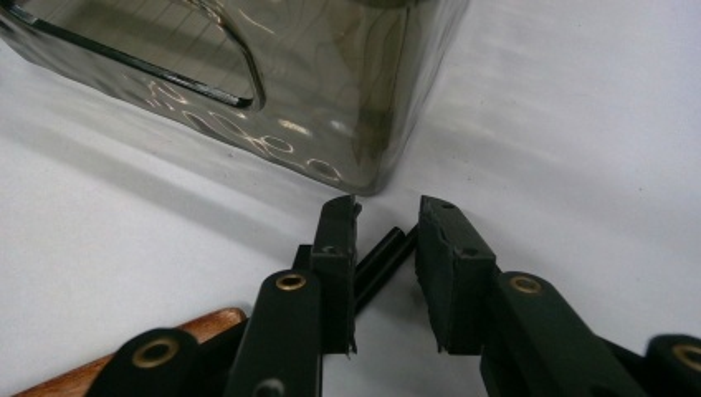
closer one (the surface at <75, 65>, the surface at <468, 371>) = The surface at <468, 371>.
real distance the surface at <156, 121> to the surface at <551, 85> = 148 millimetres.
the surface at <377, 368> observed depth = 99 millimetres.
